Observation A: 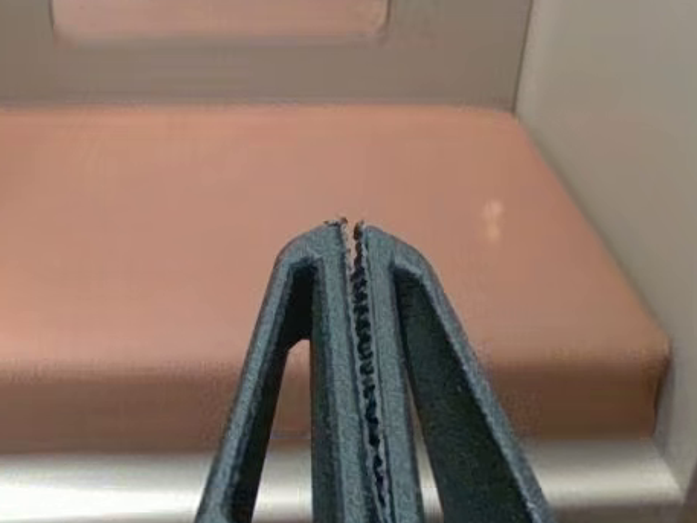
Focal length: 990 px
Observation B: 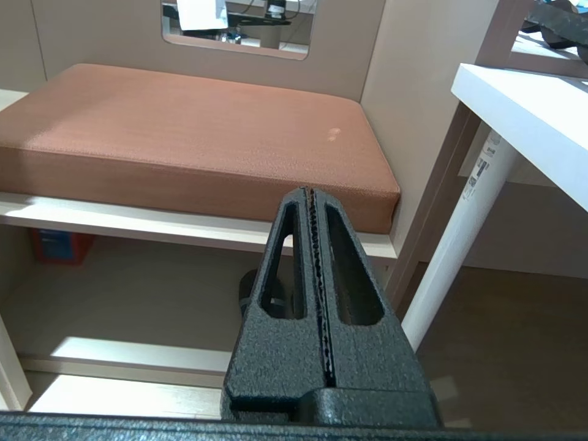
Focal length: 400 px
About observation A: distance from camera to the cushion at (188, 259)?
roughly 787 mm
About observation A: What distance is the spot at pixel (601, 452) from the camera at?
roughly 771 mm
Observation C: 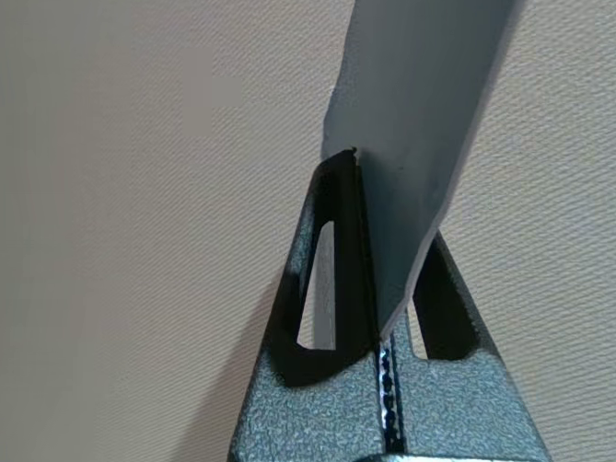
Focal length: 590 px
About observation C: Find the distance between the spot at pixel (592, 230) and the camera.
roughly 132 mm
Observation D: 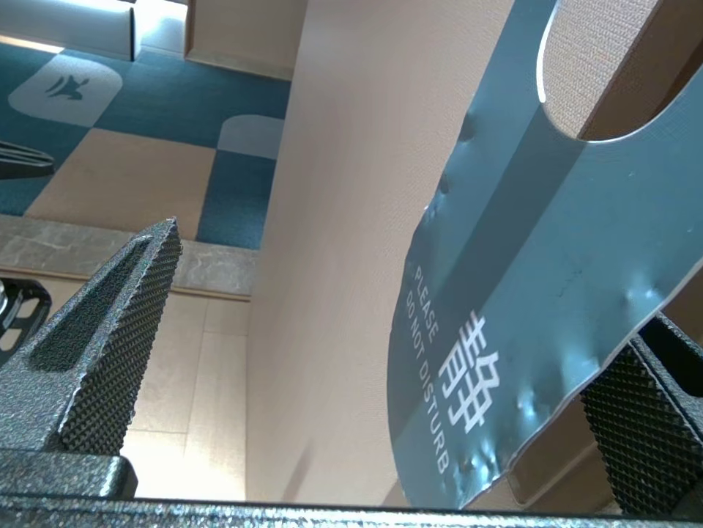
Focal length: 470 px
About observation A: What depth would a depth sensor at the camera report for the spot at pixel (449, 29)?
roughly 1065 mm
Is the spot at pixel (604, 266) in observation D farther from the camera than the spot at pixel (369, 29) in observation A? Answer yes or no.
no
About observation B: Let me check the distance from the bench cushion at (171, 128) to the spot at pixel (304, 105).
roughly 329 mm
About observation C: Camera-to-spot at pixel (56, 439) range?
roughly 311 mm
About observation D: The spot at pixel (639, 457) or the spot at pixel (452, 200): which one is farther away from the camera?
the spot at pixel (452, 200)
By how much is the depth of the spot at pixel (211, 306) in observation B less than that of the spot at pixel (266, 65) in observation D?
2132 mm
